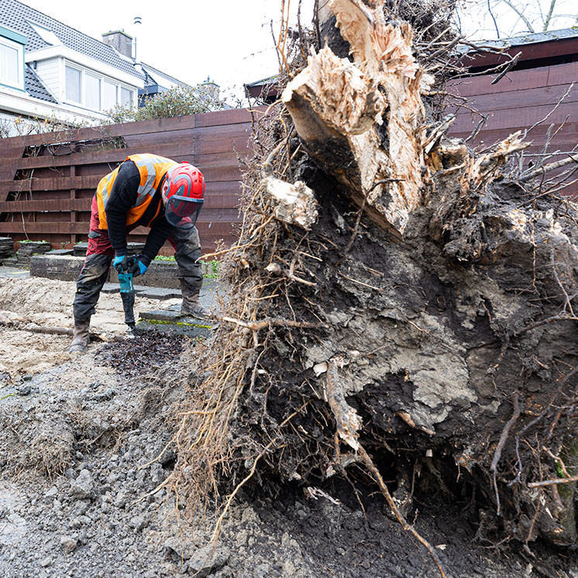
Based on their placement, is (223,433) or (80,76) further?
(80,76)

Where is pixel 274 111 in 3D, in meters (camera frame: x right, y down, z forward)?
(-0.07, -0.90, 2.13)

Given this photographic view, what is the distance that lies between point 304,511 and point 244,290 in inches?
37.8

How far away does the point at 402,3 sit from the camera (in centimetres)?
204

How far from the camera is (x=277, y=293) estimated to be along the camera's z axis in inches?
63.8

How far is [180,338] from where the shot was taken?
4.08 m

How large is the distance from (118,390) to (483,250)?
2321 mm

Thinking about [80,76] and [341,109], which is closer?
[341,109]

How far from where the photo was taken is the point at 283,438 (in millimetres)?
1608

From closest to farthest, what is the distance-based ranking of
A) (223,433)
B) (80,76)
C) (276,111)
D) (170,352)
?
(223,433) → (276,111) → (170,352) → (80,76)

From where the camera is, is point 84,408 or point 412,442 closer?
point 412,442

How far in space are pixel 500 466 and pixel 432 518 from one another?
42 centimetres

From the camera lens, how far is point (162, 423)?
223cm

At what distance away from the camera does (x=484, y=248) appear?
152 centimetres

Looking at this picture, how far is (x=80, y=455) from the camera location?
2.14 metres

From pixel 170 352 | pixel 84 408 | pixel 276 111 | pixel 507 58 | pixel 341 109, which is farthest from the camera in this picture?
pixel 507 58

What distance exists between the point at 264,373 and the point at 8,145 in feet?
35.5

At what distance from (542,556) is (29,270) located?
30.5 feet

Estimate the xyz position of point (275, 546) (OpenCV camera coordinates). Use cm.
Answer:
(-5, 98, 160)

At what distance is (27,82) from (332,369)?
19150mm

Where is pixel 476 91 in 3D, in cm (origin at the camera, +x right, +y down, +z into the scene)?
(233, -246, 523)

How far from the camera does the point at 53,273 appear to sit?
7148mm

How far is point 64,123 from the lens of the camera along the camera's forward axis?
10.1 metres
